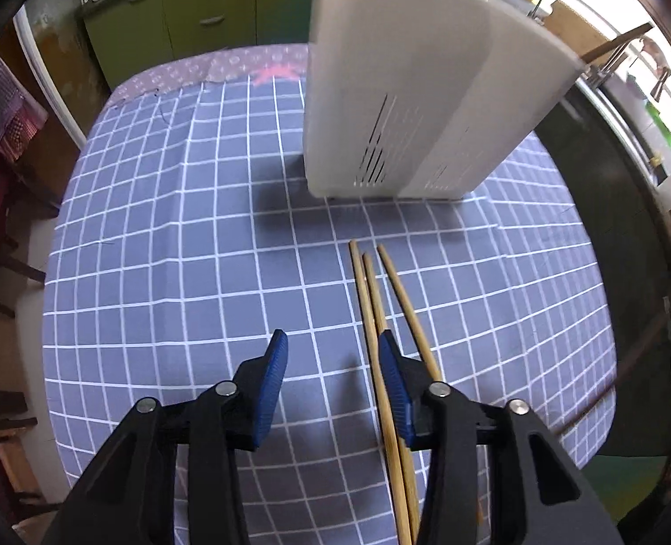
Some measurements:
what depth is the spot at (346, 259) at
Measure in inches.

7.0 in

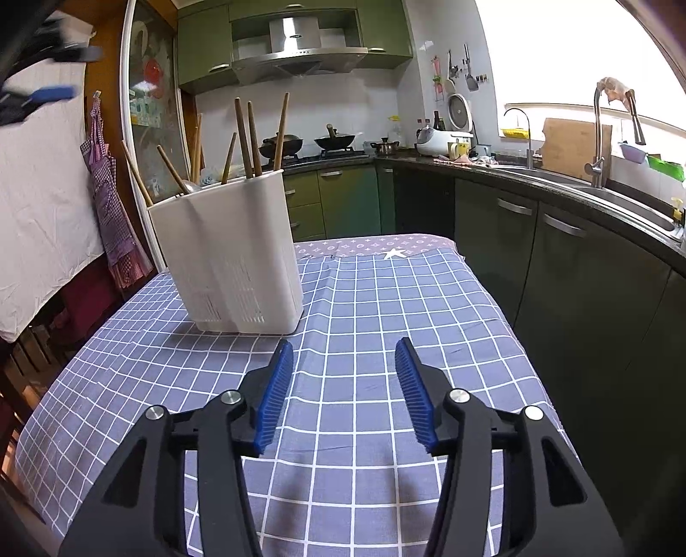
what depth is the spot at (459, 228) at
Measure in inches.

36.6 in

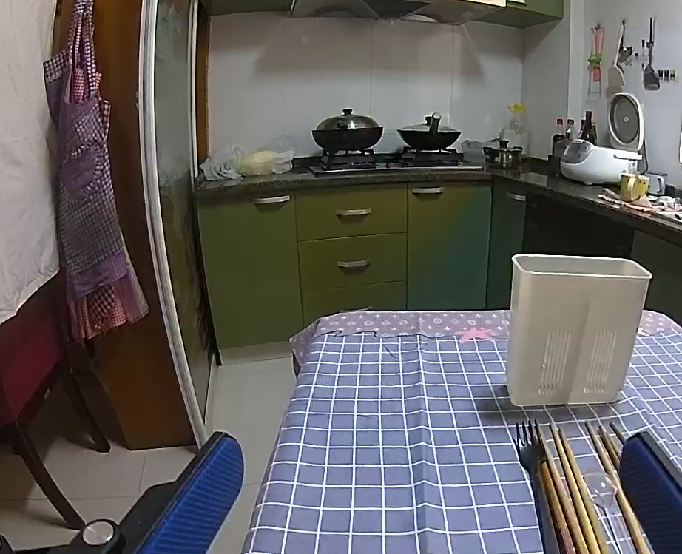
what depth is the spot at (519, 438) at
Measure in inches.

16.0 in

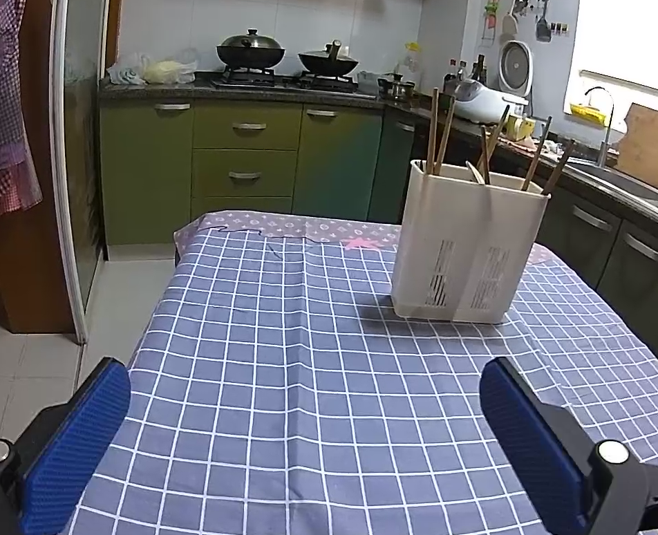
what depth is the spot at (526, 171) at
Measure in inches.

44.9 in

